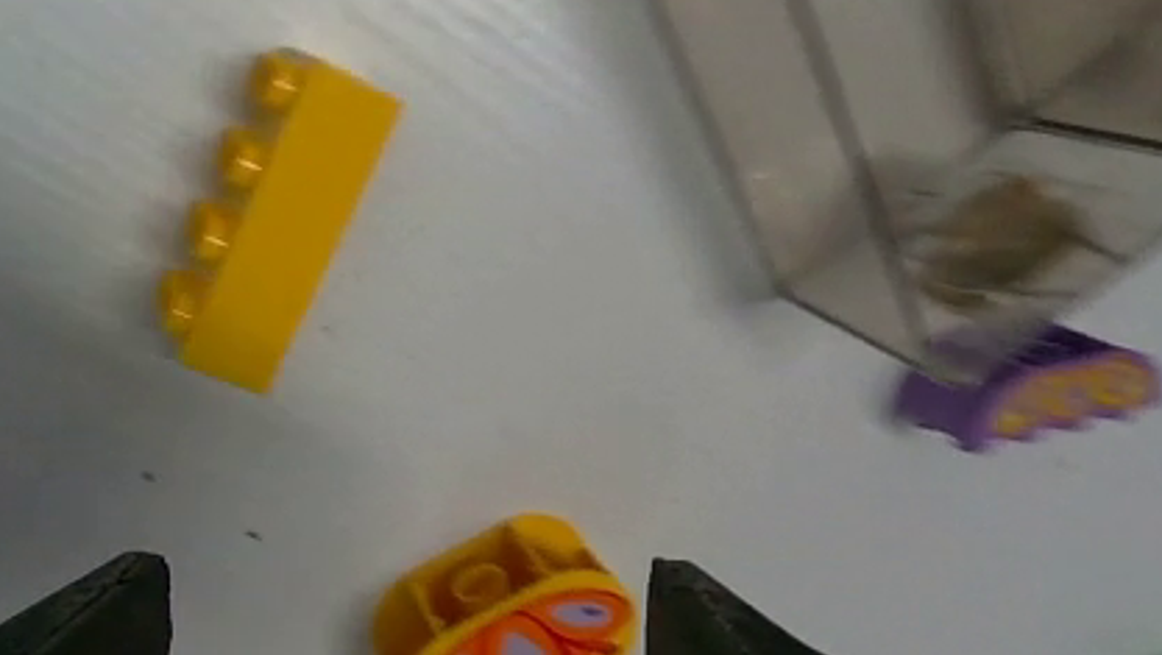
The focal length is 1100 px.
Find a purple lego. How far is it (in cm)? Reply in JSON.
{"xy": [1065, 380], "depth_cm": 28.5}
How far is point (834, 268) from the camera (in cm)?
27.6
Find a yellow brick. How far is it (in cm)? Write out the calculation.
Pixel: (299, 163)
Opposite edges: (203, 369), (337, 68)
Span in pixels = sqrt((337 - 203)**2 + (369 - 68)**2) = 329 px
Physical span ~ 6.3 cm
Distance = focal length * physical span / span in pixels = 1100 * 6.3 / 329 = 21.1 cm
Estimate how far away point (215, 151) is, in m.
0.229
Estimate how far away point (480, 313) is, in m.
0.262
